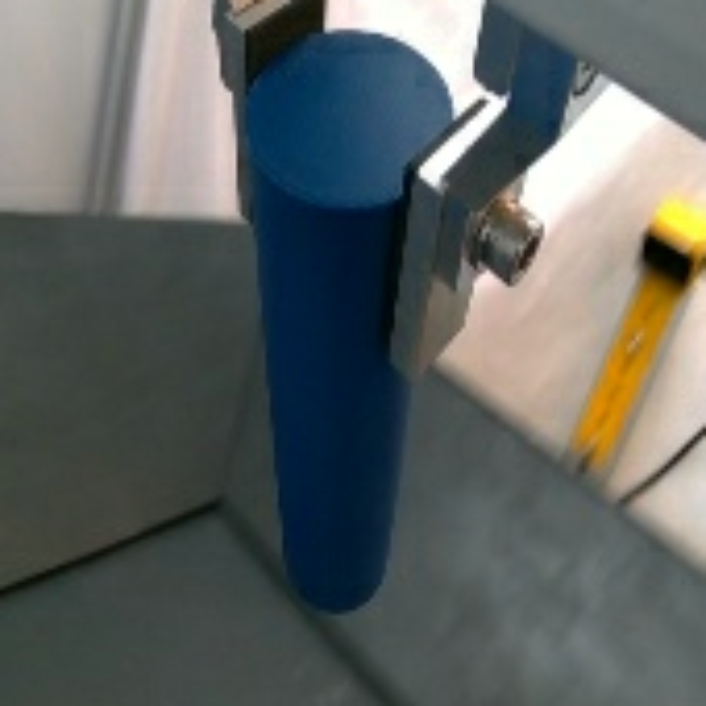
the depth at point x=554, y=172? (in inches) Around 24.8in.
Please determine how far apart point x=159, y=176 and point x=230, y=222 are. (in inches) Around 13.0in.
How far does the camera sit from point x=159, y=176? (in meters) Around 0.943m.
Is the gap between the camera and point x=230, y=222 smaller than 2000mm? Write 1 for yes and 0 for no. 1
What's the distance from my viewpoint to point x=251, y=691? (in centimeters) Around 45.8cm.
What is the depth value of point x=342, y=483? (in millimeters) Around 170mm.
